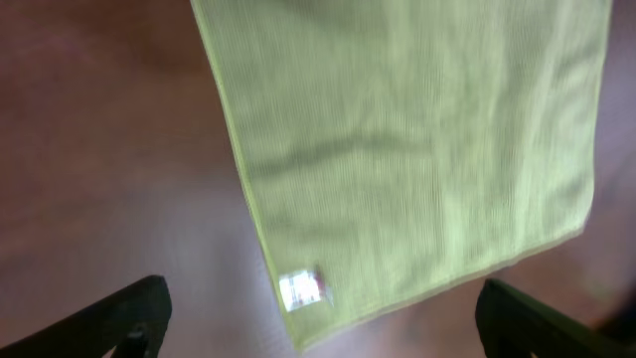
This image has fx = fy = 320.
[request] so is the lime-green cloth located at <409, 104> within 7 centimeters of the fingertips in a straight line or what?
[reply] no
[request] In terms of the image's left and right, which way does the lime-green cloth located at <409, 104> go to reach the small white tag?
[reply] left
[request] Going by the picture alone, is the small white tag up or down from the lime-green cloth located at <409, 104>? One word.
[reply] down
